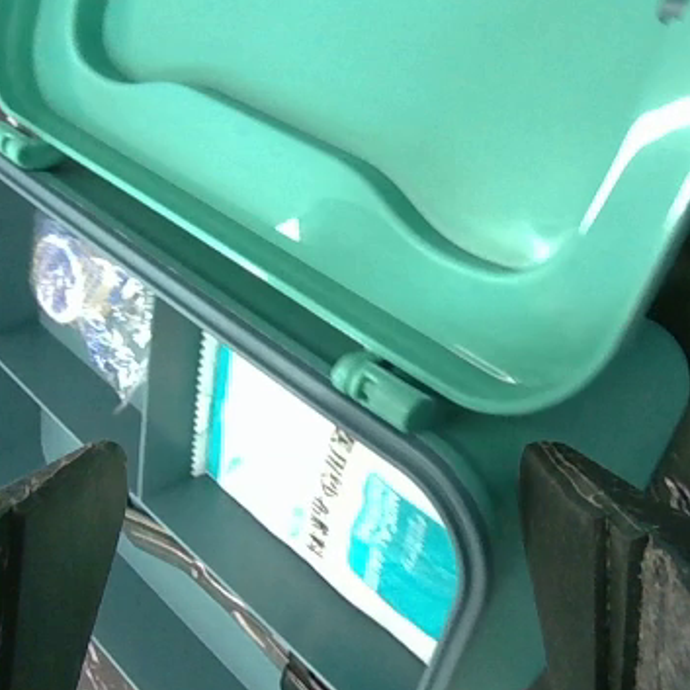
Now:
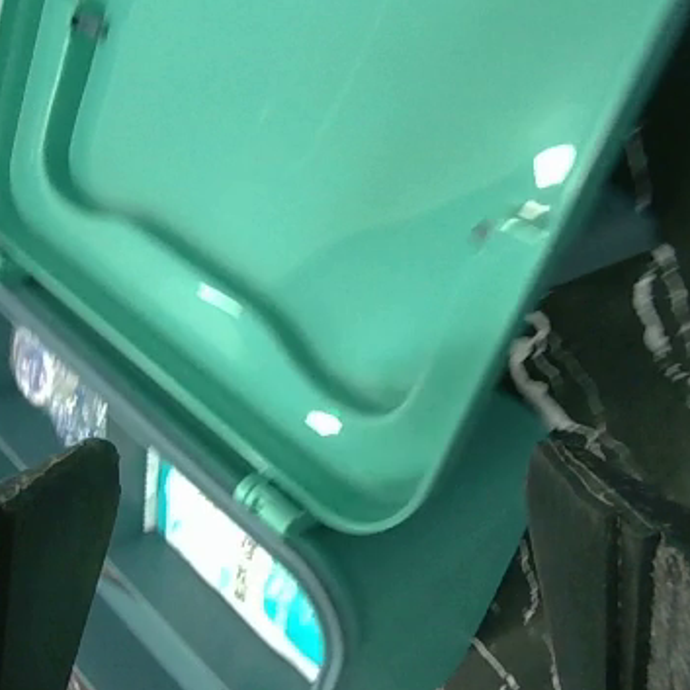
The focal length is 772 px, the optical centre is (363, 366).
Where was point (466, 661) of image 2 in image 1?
hidden
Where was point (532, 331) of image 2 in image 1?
hidden
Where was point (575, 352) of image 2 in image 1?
hidden
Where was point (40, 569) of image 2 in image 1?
on the gripper
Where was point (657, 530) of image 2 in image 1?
on the gripper
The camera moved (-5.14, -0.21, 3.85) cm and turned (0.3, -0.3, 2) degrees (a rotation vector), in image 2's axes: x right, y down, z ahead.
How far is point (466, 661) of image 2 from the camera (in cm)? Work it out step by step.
In image 1: hidden, so can't triangulate
Depth by eye ~ 35.2 cm
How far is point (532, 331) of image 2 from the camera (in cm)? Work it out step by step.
In image 1: hidden, so can't triangulate
Depth by eye ~ 27.9 cm
